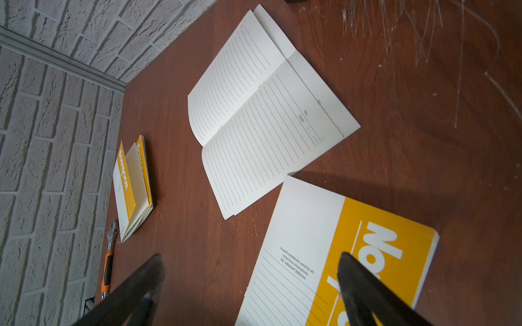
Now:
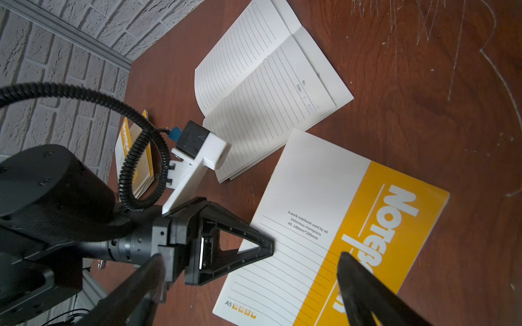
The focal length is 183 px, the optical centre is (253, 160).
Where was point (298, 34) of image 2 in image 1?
[292, 58]
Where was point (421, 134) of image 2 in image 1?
[429, 163]
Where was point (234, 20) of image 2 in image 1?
[224, 42]
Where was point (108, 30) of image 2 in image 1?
[100, 56]
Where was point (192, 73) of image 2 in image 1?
[185, 98]
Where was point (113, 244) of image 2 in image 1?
moved
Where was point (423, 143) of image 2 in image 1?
[432, 174]
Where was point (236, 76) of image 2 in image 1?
[230, 100]
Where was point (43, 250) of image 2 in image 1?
moved
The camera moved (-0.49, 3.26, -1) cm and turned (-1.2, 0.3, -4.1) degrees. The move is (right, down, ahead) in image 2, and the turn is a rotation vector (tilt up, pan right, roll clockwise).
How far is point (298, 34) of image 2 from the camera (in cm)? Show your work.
In image 1: (292, 58)
Lens distortion: small, but non-square pixels can throw off triangulation
Estimated depth ~ 26.2 cm
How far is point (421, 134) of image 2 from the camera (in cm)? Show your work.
In image 1: (429, 163)
Lens distortion: small
Without the rotation = (429, 163) rotated by (1.2, -0.3, 4.1) degrees = (426, 172)
Shift in y = 172 - 134 = 38 px
Pixels from centre = 172 - 160 = 12 px
Depth = (focal length * move down - pixels from centre * move ahead) / shift = (183 * 3.26 - 12 * (-1)) / 38 = (596.58 - (-12)) / 38 = 608.58 / 38 = 16.0 cm
